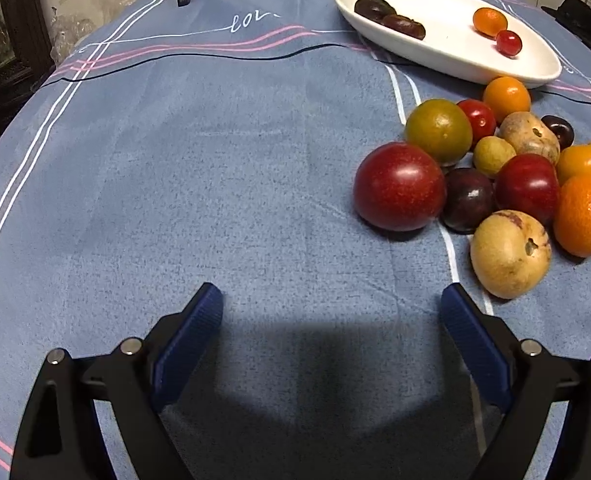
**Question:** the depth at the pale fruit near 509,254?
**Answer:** 98 millimetres.

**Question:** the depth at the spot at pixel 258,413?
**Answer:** 101 millimetres.

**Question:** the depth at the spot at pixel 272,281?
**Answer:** 128 millimetres.

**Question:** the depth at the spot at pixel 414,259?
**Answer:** 130 millimetres.

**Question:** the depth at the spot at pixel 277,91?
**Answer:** 189 millimetres.

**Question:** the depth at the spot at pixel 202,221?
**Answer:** 143 millimetres.

